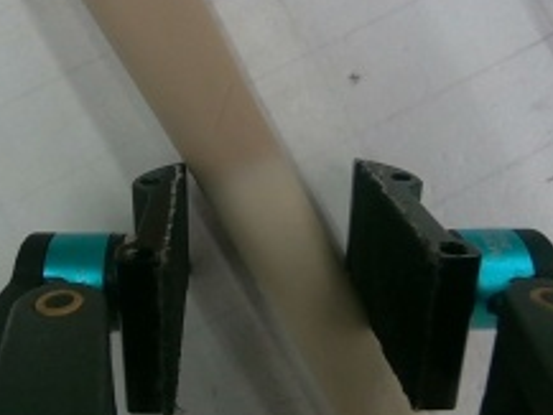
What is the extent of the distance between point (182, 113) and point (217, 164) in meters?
0.01

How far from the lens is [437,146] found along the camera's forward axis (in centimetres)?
11.4

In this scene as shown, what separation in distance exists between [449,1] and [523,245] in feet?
0.21

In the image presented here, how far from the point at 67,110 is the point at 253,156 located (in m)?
0.04

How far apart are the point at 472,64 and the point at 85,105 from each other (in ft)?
0.26

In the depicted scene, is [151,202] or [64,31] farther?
[64,31]

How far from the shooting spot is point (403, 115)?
11.5cm

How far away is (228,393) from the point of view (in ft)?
0.34

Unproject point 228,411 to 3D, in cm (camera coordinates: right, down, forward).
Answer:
(-0.9, 3.8, 10.5)

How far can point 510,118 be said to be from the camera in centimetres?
11.6

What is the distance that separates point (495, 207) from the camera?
0.11m

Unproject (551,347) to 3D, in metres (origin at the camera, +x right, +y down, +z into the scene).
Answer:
(0.028, 0.014, 0.060)

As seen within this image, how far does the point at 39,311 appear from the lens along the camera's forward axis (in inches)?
2.45

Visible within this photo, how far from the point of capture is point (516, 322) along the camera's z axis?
65 millimetres

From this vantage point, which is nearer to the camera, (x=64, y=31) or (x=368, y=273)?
(x=368, y=273)

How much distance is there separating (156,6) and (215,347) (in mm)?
64

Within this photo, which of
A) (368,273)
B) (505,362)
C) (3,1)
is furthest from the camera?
(3,1)

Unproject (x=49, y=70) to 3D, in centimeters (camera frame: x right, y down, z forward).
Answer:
(-4.7, -2.9, 11.0)

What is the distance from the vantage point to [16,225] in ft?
0.35

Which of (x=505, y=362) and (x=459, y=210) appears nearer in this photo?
(x=505, y=362)

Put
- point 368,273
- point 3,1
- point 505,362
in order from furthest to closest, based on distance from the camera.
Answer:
point 3,1 > point 368,273 > point 505,362

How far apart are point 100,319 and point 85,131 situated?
5.8 centimetres

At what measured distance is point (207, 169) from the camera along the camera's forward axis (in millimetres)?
100
